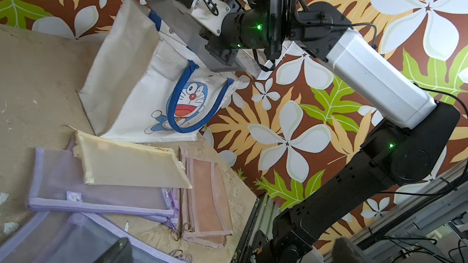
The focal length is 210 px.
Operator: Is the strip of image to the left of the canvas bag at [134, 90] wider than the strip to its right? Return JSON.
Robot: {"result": "no"}
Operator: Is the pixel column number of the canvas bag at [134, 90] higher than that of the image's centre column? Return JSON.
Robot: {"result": "no"}
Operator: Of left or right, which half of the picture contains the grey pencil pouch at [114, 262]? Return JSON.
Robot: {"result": "left"}
